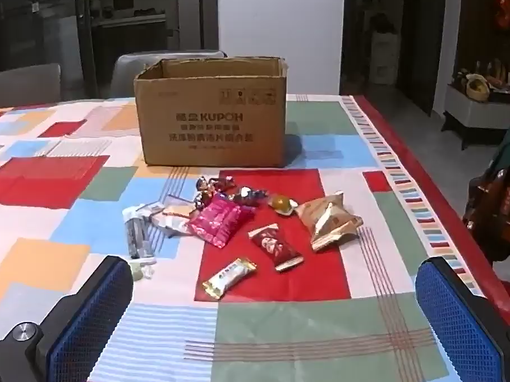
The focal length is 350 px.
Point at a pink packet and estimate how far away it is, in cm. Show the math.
Position in the image: (220, 218)
Edges: (207, 205), (235, 231)
Apparent size = sqrt((235 - 207)^2 + (231 - 205)^2) = 38 px
Real size: about 4.7 cm
Depth = focal length * real size / apparent size = 350 * 4.7 / 38 = 43.3 cm
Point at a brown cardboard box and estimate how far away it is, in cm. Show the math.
Position in the image: (202, 111)
Edges: (137, 112), (285, 112)
Apparent size = 285 - 137 = 148 px
Real size: about 22.9 cm
Depth = focal length * real size / apparent size = 350 * 22.9 / 148 = 54.2 cm
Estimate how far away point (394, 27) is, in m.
3.459
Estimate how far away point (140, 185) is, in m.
0.504
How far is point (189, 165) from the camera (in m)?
0.559
